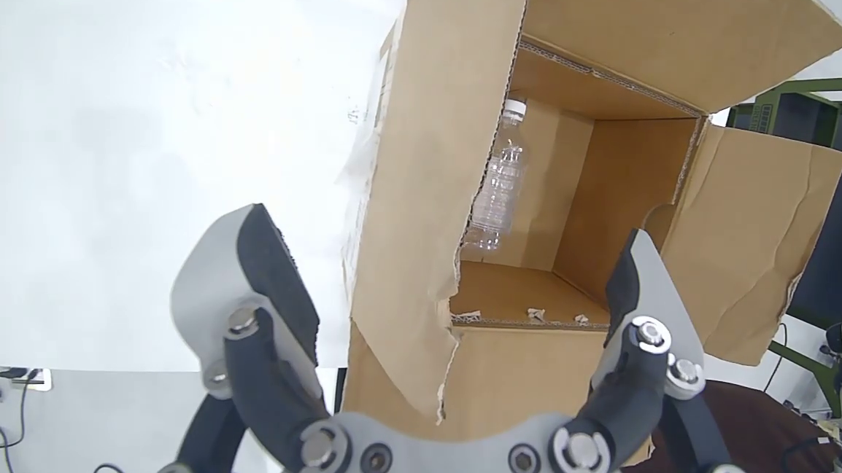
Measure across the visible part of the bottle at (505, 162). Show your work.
Physical span ~ 18.8 cm
Edge pixels: (483, 250), (521, 101)
Span in pixels = sqrt((521 - 483)**2 + (250 - 101)**2) = 154 px
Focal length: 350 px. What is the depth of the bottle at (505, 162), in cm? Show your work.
Distance = focal length * physical span / span in pixels = 350 * 18.8 / 154 = 42.7 cm
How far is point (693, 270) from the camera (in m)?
0.359
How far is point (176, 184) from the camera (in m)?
0.337
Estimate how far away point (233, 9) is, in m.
0.319
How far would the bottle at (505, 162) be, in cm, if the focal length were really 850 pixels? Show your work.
Distance = focal length * physical span / span in pixels = 850 * 18.8 / 154 = 103.8 cm
